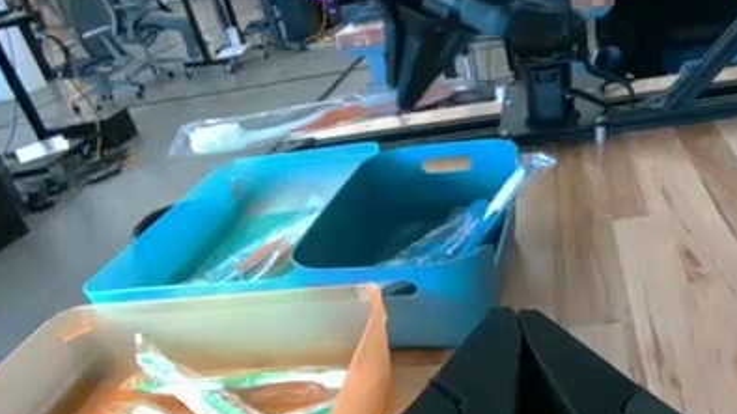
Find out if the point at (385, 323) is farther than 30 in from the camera no
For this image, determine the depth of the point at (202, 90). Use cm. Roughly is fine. roughly 556 cm
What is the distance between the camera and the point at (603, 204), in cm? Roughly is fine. roughly 54 cm
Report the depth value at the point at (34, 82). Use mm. roughly 5373 mm
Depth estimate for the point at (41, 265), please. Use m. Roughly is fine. roughly 3.07 m
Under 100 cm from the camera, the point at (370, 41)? no
